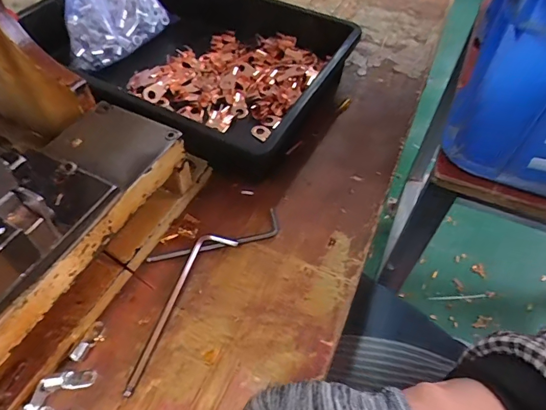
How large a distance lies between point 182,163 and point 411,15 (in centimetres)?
48.8

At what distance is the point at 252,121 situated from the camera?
0.460 metres

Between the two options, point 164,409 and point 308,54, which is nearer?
point 164,409

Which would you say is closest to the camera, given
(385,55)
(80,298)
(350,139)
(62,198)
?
(62,198)

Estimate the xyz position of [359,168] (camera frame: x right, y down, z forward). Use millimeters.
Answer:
(93, -39, 436)

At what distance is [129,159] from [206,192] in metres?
0.103

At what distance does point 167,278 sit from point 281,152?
175 millimetres

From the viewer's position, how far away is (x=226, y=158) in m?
0.389

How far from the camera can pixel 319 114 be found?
448 mm

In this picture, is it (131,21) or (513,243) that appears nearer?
(131,21)

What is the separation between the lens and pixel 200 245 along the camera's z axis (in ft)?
1.173

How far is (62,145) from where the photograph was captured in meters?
0.319

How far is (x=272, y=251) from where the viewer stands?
1.200ft

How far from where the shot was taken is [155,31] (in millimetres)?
548

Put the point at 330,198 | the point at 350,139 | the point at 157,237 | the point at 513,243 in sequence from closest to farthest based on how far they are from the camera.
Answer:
the point at 157,237
the point at 330,198
the point at 350,139
the point at 513,243

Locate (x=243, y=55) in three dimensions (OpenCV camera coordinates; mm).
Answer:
(-38, -194, 529)

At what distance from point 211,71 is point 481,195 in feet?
1.142

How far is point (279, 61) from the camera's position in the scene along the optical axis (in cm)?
52.3

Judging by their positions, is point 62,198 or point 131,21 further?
point 131,21

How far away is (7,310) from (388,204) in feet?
3.438

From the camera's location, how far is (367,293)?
1.912ft

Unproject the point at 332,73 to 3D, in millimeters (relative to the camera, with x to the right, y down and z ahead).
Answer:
(65, -145, 448)

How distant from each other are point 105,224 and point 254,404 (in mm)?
158
